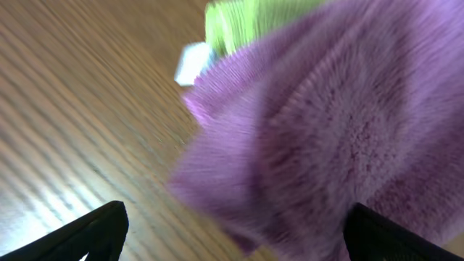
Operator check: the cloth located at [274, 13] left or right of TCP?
right

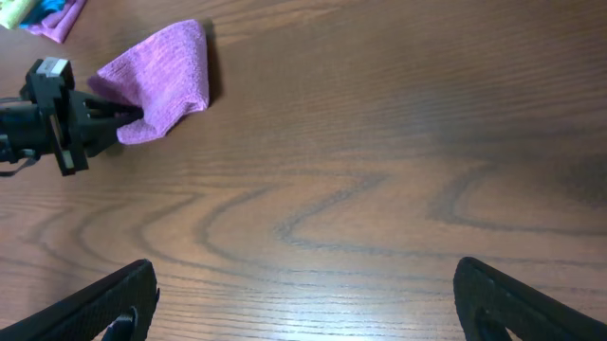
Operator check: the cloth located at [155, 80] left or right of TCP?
left

